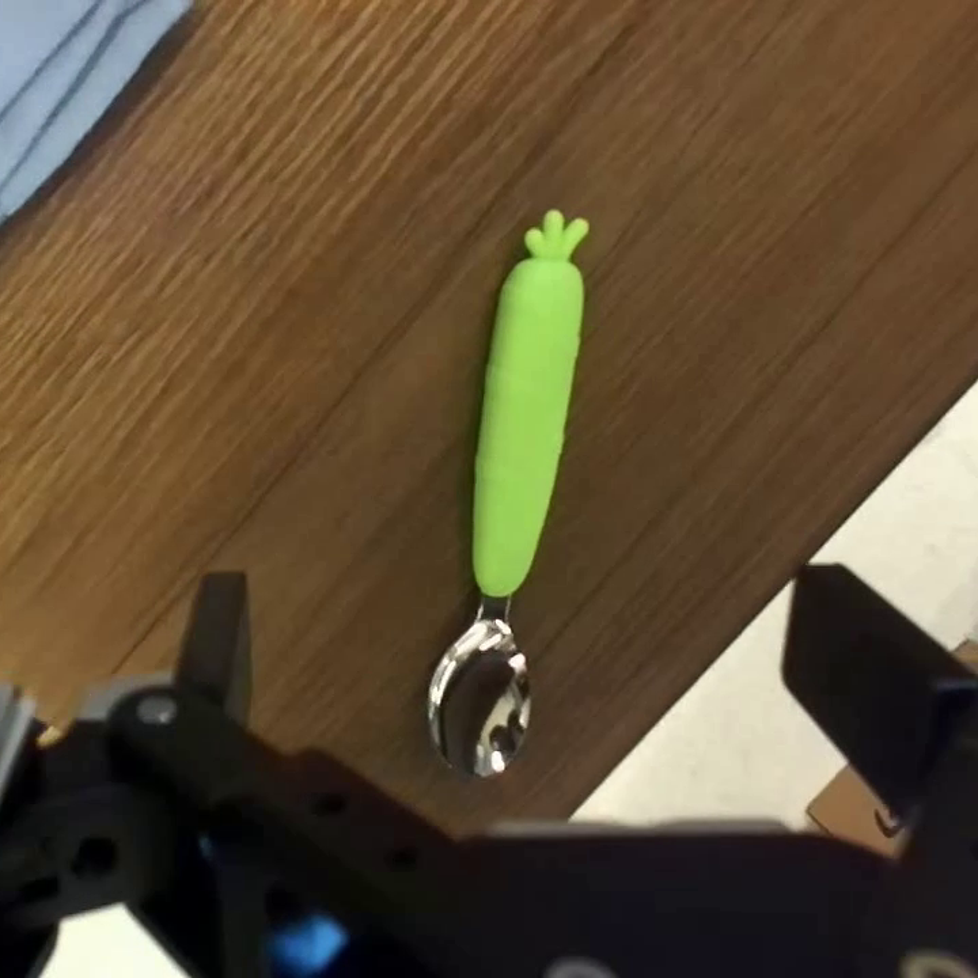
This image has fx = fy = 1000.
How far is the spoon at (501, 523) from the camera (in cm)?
27.6
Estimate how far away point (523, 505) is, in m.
0.257
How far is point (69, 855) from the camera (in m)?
0.102
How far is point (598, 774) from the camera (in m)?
0.304
